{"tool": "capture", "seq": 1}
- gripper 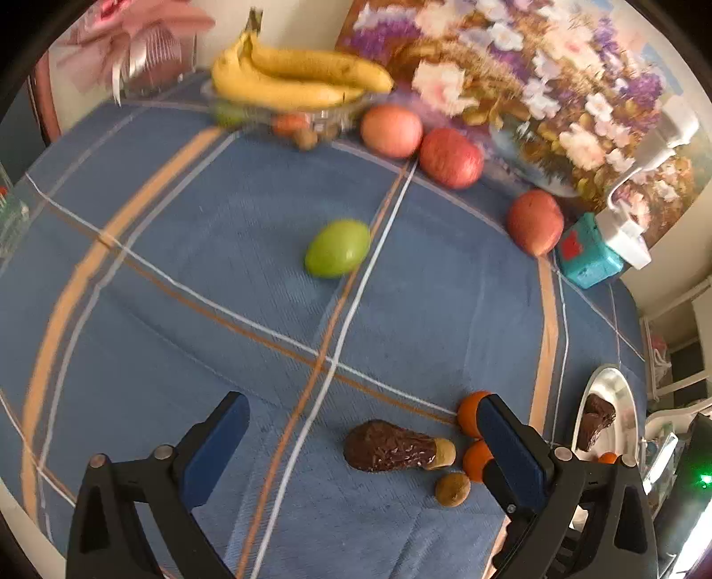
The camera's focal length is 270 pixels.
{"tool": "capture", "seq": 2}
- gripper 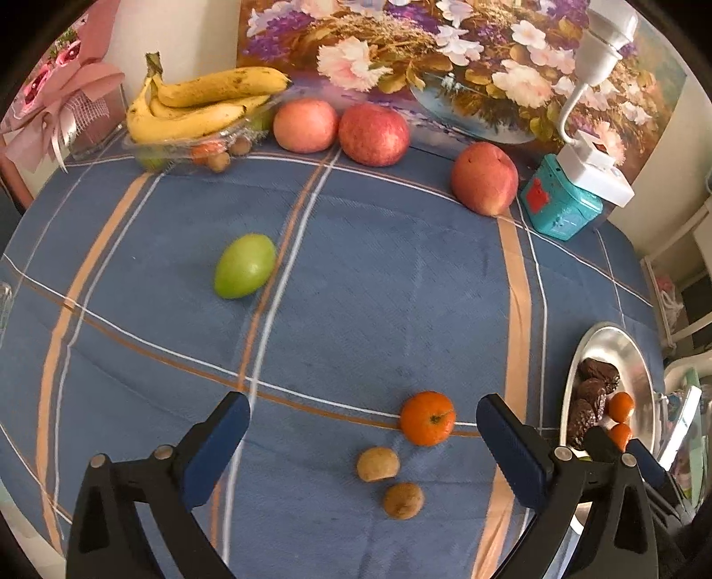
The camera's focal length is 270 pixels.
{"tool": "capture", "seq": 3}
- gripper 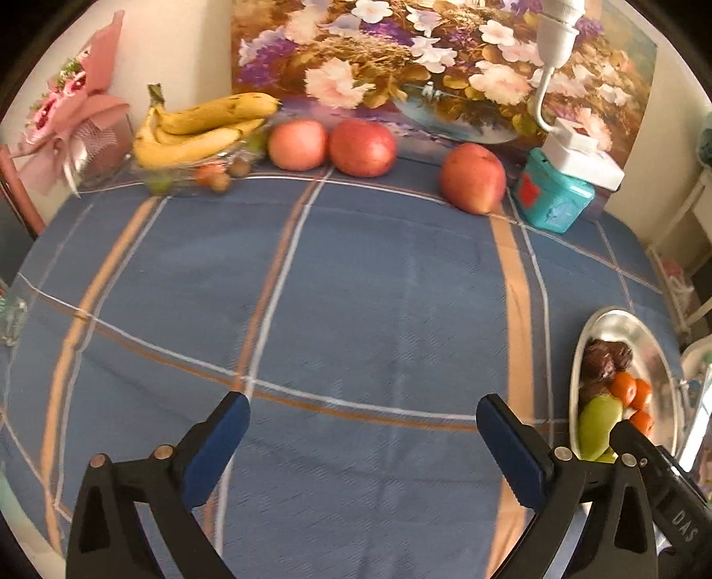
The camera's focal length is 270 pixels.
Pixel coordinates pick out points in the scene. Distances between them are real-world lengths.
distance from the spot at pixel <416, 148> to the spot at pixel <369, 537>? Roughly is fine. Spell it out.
thirty-nine centimetres
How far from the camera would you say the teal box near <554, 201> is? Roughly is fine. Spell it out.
twenty-three centimetres
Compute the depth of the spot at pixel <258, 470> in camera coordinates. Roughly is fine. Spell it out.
fourteen centimetres
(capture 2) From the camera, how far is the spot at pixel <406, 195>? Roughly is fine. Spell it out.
twenty-five centimetres
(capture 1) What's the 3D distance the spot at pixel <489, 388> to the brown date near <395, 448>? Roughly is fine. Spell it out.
eleven centimetres
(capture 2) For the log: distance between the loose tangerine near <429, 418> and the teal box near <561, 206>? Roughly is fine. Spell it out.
twenty-seven centimetres
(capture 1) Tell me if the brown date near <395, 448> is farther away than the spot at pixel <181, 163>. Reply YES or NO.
NO
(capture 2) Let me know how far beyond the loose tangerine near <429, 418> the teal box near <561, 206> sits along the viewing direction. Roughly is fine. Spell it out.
seven centimetres
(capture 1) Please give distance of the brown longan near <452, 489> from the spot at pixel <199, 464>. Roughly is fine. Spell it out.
fifteen centimetres
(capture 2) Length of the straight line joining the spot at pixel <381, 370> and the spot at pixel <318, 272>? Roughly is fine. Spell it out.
nine centimetres
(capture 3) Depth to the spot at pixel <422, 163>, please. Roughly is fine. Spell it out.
thirty-one centimetres
